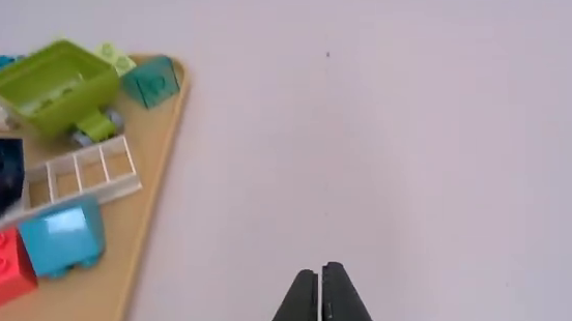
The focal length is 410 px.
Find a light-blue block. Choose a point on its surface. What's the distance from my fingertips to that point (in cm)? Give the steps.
Where the fingertips would meet: pixel (320, 288), depth ≈ 9.5 cm
Light-blue block: pixel (64, 238), depth ≈ 21.5 cm
Ahead = object depth - fingertip depth = 21.5 - 9.5 = 12.0 cm
Right of the fingertips ≈ -13.7 cm
Down from the fingertips ≈ 1.8 cm
Straight-line distance = sqrt(ahead^2 + right^2 + down^2) = sqrt(12.0^2 + (-13.7)^2 + 1.8^2) = 18.3 cm
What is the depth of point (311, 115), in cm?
31.2
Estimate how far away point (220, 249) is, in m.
0.238
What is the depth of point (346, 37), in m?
0.381
